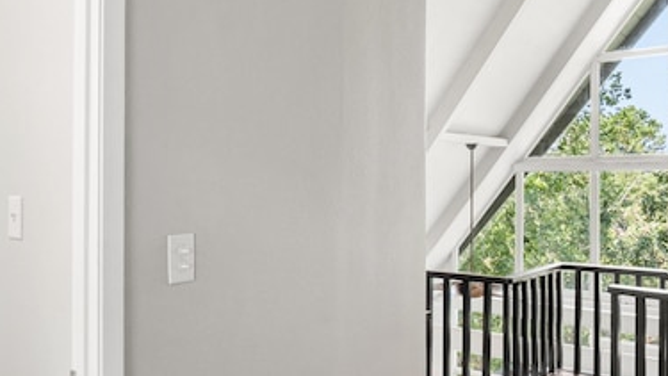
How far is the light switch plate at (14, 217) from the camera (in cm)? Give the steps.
Opposite edges: (15, 194), (15, 240)
True size ≈ 13.6 cm
Size in pixels = 240 − 194 = 46 px
Focal length ≈ 670 px
Depth = focal length × true size / size in pixels = 670 × 13.6 / 46 = 198.1 cm
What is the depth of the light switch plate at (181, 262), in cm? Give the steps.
Opposite edges: (181, 233), (181, 284)
True size ≈ 12.9 cm
Size in pixels = 284 − 233 = 51 px
Depth = focal length × true size / size in pixels = 670 × 12.9 / 51 = 169.5 cm
